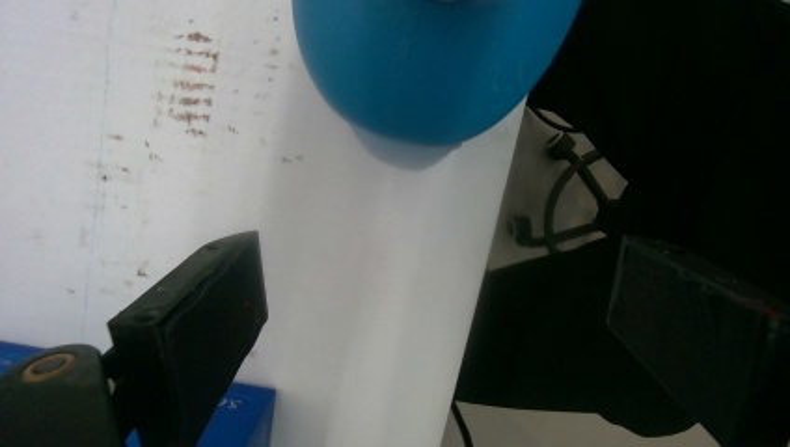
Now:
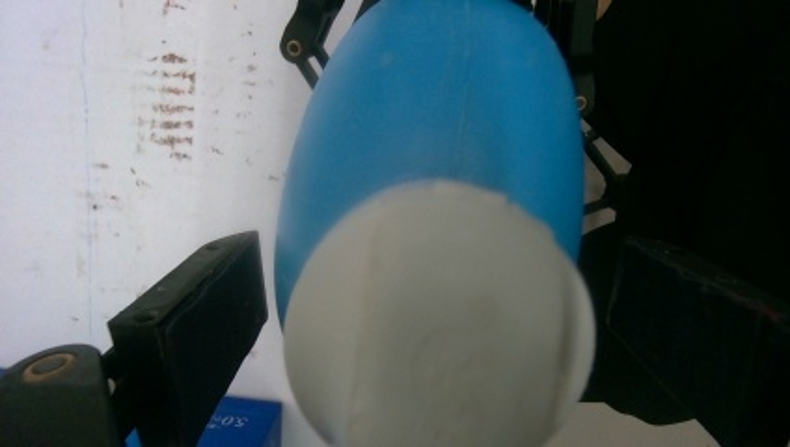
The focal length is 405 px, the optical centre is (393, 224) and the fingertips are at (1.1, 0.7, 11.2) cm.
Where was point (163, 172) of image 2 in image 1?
[177, 147]
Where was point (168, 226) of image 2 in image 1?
[177, 201]
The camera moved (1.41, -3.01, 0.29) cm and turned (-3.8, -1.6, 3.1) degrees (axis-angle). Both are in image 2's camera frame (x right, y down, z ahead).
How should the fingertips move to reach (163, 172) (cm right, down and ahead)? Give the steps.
In image 1: (177, 147)
Lens distortion: small
With the camera's turn undone = (177, 147) rotated by (3.8, 1.6, -3.1) degrees = (184, 132)
Shift in y = 132 − 172 = -40 px
Pixels from centre = 132 − 224 = -92 px
Depth = (focal length × move down − pixels from centre × move ahead) / shift = (405 × (-3.01) − (-92) × 0.29) / (-40) = (-1219.05 − (-26.68)) / (-40) = -1192.37 / (-40) = 29.8 cm
Right of the camera ≈ -17.1 cm
Down from the camera ≈ -3.8 cm
Offset = (right, down, depth) − fingertips = (-17.1, -3.8, 29.8) − (1.1, 0.7, 11.2) = (-18.2, -4.5, 18.6) cm
Between the fingers? no
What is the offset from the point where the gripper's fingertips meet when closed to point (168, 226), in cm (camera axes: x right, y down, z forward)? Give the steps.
In image 1: (177, 201)
Lens distortion: small
With the camera's turn undone = (177, 201) rotated by (3.8, 1.6, -3.1) degrees = (189, 186)
Shift in y = 186 − 226 = -40 px
Pixels from centre = 186 − 224 = -38 px
Depth = (focal length × move down − pixels from centre × move ahead) / shift = (405 × (-3.01) − (-38) × 0.29) / (-40) = (-1219.05 − (-11.02)) / (-40) = -1208.03 / (-40) = 30.2 cm
Right of the camera = (x − centre x) × depth / focal length = (168 − 393) × 30.2 / 405 = -16.8 cm
Down from the camera = (y − centre y) × depth / focal length = (226 − 224) × 30.2 / 405 = 0.1 cm
Offset = (right, down, depth) − fingertips = (-16.8, 0.1, 30.2) − (1.1, 0.7, 11.2) = (-17.9, -0.6, 19.0) cm
Between the fingers? no
